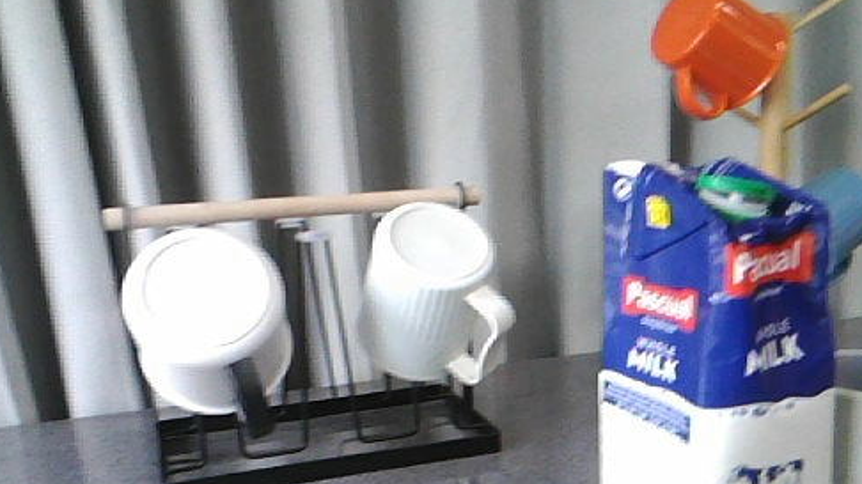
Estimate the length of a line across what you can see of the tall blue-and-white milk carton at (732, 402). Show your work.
Real size ≈ 9.5 cm
Endpoints: (600, 402), (832, 402)
Apparent size = 832 − 600 = 232 px
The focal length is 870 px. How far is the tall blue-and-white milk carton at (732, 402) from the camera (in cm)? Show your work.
Depth = focal length × real size / apparent size = 870 × 9.5 / 232 = 35.6 cm
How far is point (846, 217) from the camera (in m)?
0.682
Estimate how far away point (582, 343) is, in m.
0.844
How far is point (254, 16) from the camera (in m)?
0.693
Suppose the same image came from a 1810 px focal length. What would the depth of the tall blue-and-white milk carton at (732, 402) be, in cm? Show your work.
Depth = focal length × real size / apparent size = 1810 × 9.5 / 232 = 74.1 cm
